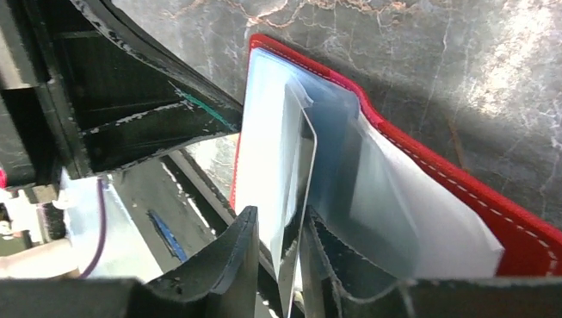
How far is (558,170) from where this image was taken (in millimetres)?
96

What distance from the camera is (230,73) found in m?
0.209

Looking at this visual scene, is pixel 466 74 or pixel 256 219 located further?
pixel 256 219

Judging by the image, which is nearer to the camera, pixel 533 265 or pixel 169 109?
pixel 533 265

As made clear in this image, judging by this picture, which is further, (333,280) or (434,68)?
(434,68)

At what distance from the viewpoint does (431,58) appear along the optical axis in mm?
118

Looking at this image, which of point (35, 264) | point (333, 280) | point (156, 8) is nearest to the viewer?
point (333, 280)

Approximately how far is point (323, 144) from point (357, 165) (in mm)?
16

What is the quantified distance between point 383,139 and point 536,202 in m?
0.047

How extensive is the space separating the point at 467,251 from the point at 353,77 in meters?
0.074

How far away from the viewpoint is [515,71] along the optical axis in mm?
100

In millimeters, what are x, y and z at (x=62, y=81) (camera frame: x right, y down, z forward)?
(-80, -28, 136)

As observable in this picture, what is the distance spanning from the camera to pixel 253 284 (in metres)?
0.124

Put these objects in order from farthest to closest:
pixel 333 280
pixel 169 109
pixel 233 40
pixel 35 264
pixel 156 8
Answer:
1. pixel 35 264
2. pixel 156 8
3. pixel 233 40
4. pixel 169 109
5. pixel 333 280

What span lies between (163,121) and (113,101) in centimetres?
2.4

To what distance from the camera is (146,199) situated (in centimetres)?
35.0

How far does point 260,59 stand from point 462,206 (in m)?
0.103

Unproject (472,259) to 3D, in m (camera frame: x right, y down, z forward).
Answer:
(0.053, 0.028, 0.101)

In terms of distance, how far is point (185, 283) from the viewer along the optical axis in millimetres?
72

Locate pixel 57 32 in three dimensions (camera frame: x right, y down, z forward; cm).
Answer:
(-8.0, -4.5, 13.3)

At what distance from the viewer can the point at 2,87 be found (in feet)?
0.402

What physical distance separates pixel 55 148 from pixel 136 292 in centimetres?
14.0

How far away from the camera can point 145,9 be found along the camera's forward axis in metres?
0.282
